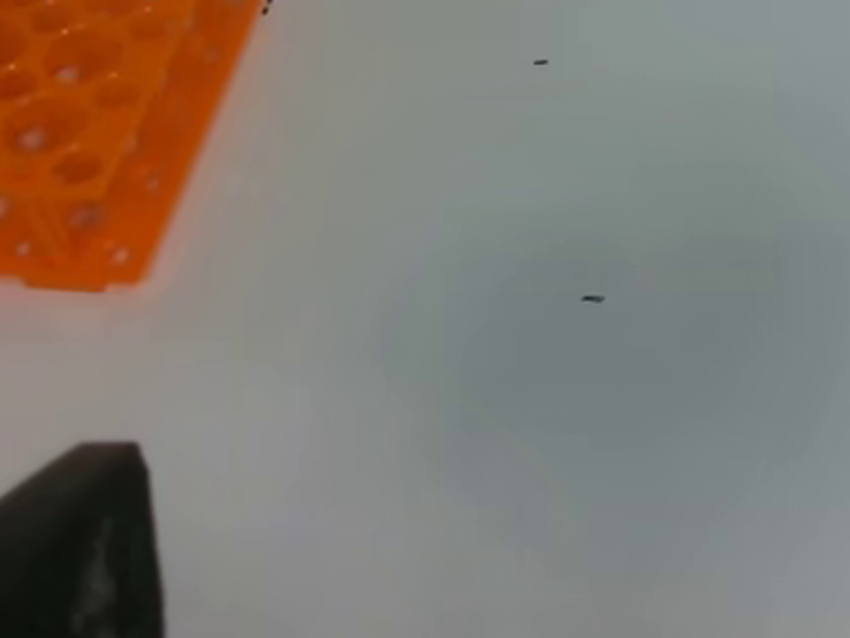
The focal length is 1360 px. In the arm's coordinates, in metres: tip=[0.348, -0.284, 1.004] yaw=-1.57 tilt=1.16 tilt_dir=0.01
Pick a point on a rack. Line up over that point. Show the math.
Rack: pixel (34, 119)
Spot straight below the gripper: below the picture
Offset right in the picture ≈ -0.187 m
Offset up in the picture ≈ 0.279 m
Picture right, in the arm's axes = (cos(yaw), sin(yaw)) = (cos(-1.57), sin(-1.57)) = (0.001, -1.000)
Picture up, in the arm's axes = (-sin(yaw), cos(yaw)) = (1.000, 0.001)
Move = offset right × picture right + offset up × picture up = -0.187 × (0.001, -1.000) + 0.279 × (1.000, 0.001) = (0.279, 0.187) m
Target = tip + move = (0.348, -0.284) + (0.279, 0.187) = (0.627, -0.097) m
Distance to move = √(0.279² + 0.187²) = 0.336 m
Lined up before the move (within 0.02 m)? 0.336 ≥ 0.02, so no
